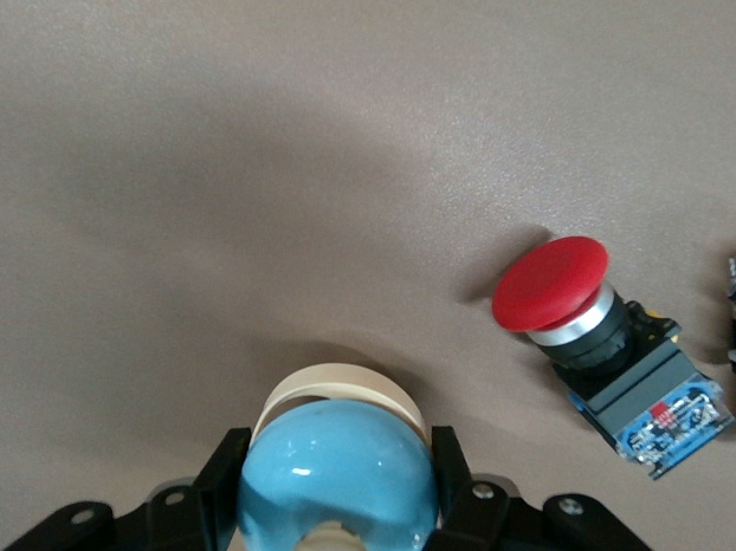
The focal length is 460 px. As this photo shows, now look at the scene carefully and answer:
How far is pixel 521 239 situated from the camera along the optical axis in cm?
15.6

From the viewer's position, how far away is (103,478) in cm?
17.3

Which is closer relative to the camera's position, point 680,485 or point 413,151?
point 413,151

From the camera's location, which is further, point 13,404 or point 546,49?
point 13,404

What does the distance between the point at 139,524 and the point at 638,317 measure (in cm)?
15.5

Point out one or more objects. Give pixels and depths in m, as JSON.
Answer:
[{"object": "red push button", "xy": [557, 290], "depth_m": 0.130}, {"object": "light blue bell", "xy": [339, 479], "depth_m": 0.115}]

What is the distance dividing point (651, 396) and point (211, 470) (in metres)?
0.132

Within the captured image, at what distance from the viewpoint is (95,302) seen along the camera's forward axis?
0.158 metres

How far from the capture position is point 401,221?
0.505 feet

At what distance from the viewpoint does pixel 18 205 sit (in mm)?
151

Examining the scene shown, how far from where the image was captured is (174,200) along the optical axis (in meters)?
0.151

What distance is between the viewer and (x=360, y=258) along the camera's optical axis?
15.6 cm

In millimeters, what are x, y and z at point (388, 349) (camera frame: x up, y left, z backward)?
(-26, -7, -163)

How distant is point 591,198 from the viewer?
153 millimetres

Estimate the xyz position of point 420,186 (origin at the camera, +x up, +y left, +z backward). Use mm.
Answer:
(29, -17, -152)

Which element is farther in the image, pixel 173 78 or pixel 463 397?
pixel 463 397

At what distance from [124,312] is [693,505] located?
0.231 meters
